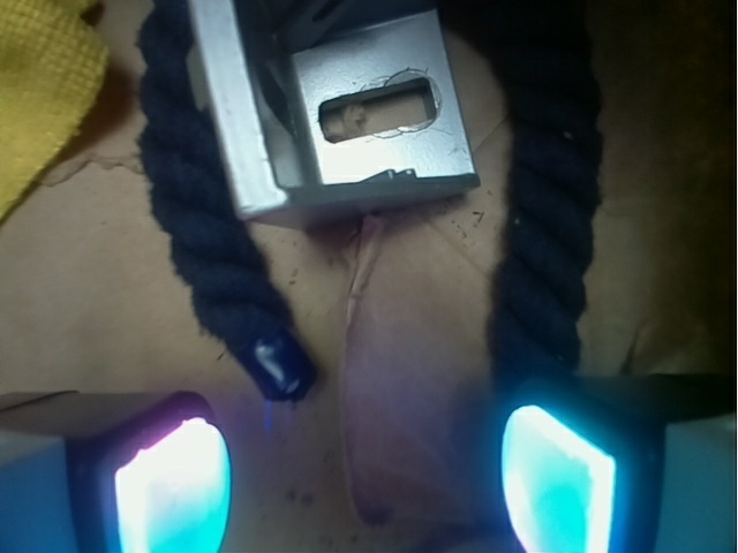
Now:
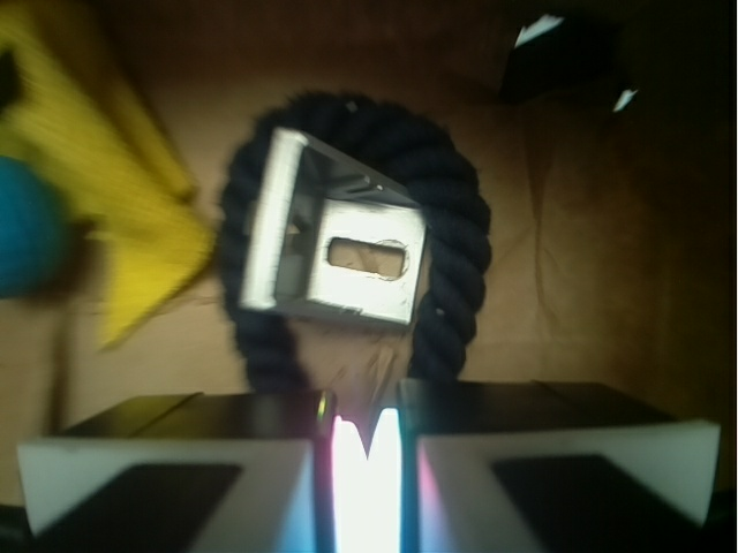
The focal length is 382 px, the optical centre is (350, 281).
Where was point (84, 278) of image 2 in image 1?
out of view
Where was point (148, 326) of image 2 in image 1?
[33, 204]
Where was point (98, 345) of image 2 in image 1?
out of view
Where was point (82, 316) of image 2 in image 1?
out of view
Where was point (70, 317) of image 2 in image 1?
out of view
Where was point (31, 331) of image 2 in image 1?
out of view
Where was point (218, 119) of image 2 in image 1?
out of view
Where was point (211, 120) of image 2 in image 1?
out of view
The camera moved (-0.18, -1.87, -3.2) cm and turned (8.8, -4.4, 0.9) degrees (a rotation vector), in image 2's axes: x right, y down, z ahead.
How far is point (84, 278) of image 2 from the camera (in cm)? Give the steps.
Same point in image 1: out of view, so can't triangulate
Estimated depth ≈ 12.4 cm
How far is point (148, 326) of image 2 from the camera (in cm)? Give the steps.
Same point in image 1: (33, 204)
Lens distortion: too large to triangulate
Estimated depth ≈ 12.5 cm
